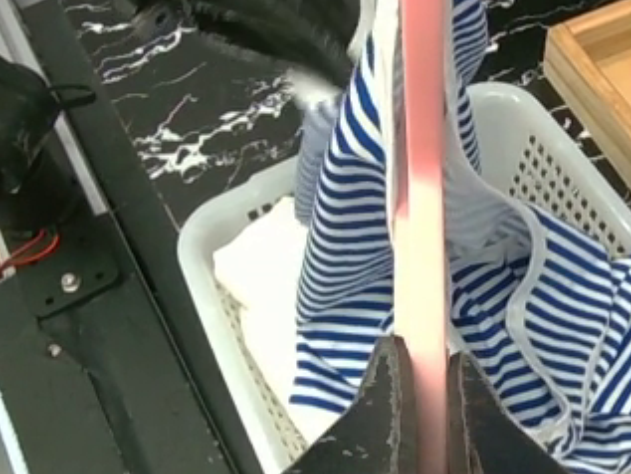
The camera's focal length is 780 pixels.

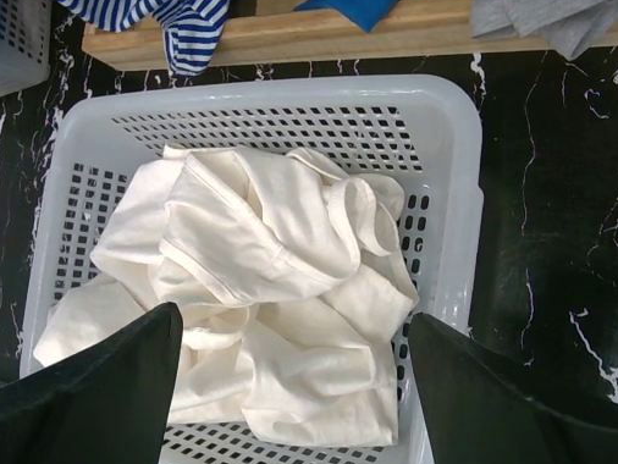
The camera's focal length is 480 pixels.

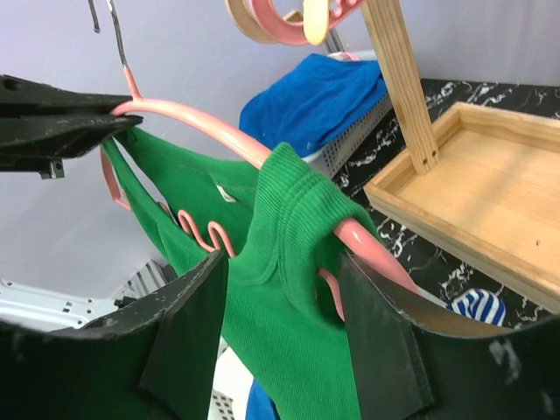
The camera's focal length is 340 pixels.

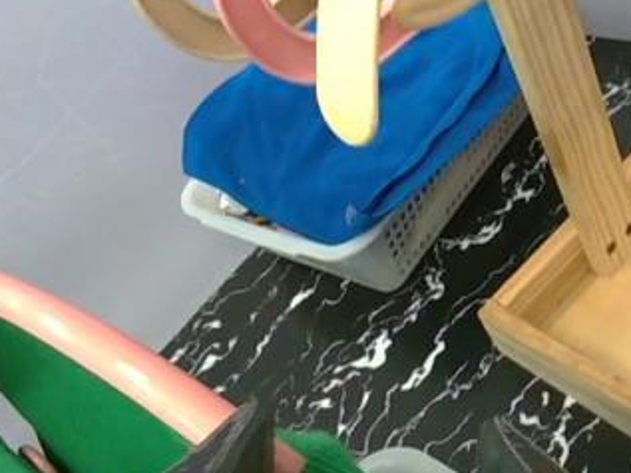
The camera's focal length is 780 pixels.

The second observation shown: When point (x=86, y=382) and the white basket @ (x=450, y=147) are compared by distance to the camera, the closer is point (x=86, y=382).
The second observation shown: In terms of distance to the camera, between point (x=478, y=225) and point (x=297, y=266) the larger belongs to point (x=297, y=266).
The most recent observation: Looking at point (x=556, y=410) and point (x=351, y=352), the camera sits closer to point (x=556, y=410).
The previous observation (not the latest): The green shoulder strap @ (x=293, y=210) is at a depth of fifteen centimetres.
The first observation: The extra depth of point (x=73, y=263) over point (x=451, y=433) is fifty-four centimetres.
